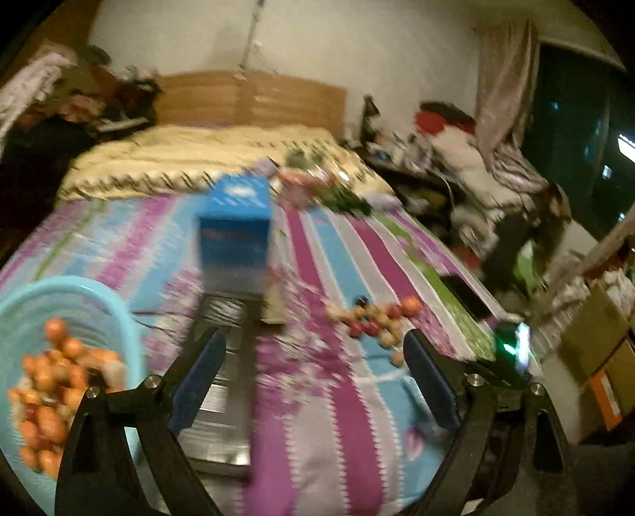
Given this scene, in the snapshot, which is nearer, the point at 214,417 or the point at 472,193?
the point at 214,417

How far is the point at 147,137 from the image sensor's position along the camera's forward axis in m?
0.998

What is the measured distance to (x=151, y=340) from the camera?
0.929ft

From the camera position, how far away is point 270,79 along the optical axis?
4.506 feet

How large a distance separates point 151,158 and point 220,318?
0.917 m

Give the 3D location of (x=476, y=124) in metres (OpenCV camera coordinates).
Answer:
(1.157, -1.020, 1.268)

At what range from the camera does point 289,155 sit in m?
0.940

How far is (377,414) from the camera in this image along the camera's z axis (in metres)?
0.267

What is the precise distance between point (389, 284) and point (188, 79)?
1893mm

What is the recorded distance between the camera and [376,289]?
1.619 ft

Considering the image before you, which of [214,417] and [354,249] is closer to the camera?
[214,417]

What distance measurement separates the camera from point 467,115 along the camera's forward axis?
1.504 meters

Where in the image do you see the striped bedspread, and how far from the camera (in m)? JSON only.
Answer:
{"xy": [348, 417], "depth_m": 0.258}

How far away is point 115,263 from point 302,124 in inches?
64.06

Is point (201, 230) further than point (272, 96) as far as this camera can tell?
No

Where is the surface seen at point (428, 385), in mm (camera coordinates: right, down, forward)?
(44, 47, 81)

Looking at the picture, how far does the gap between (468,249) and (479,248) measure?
4.85 inches

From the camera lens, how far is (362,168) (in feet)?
3.161
